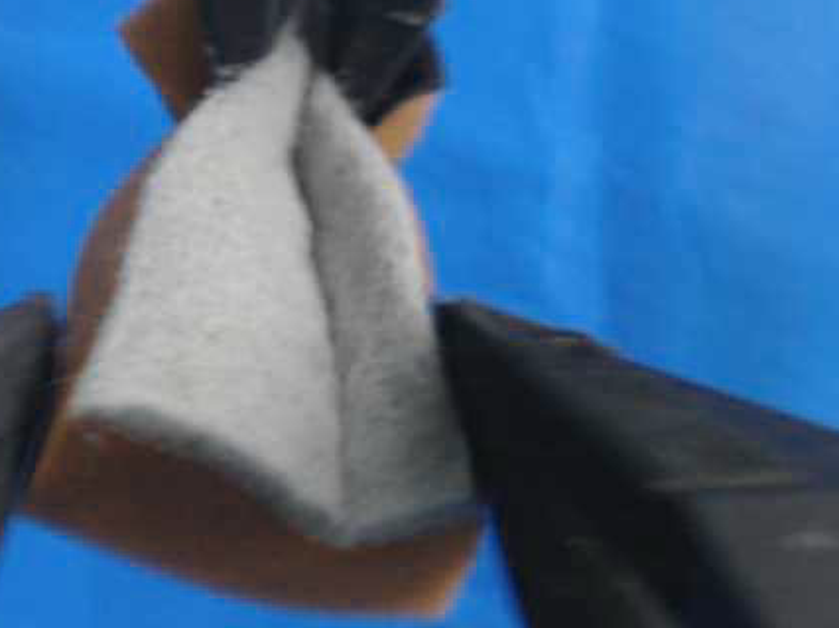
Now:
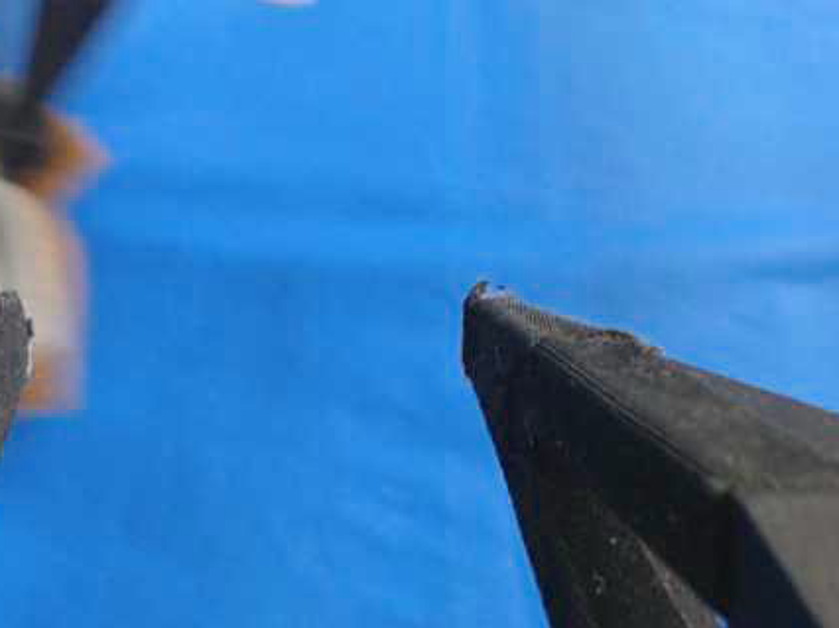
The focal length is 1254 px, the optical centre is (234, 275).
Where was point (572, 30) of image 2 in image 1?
out of view
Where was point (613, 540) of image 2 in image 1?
on the gripper
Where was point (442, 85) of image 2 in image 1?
out of view
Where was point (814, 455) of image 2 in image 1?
on the gripper
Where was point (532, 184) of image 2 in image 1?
[660, 137]
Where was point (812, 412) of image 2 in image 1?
on the gripper
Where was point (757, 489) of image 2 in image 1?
on the gripper
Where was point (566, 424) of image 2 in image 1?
on the gripper
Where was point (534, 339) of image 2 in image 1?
on the gripper
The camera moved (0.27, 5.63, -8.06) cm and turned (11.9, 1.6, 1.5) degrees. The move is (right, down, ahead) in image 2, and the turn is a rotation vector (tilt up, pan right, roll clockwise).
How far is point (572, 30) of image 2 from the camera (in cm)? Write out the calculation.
In image 1: out of view, so can't triangulate
Depth by eye ≈ 43.0 cm
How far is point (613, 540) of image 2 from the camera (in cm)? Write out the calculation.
In image 1: it moves with the camera, so can't triangulate
Depth by eye ≈ 13.3 cm
